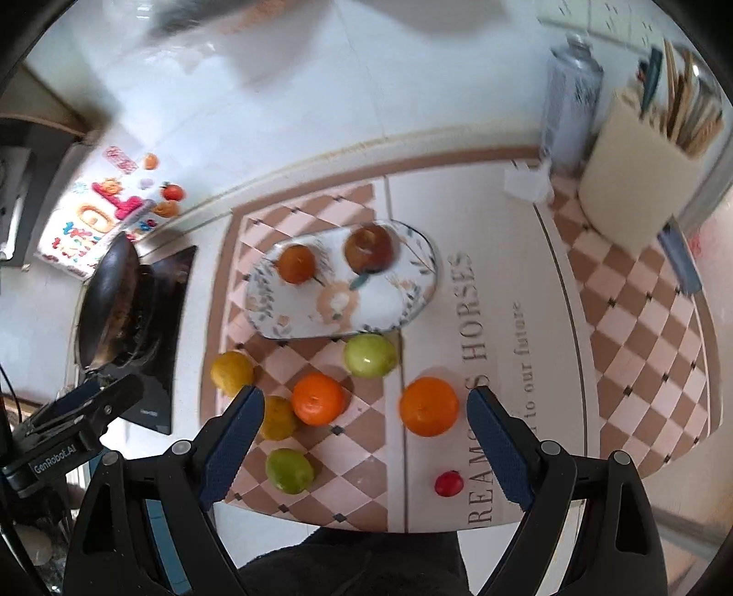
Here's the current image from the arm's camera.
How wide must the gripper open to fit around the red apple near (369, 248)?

6.1 cm.

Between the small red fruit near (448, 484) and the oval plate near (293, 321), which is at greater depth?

The oval plate.

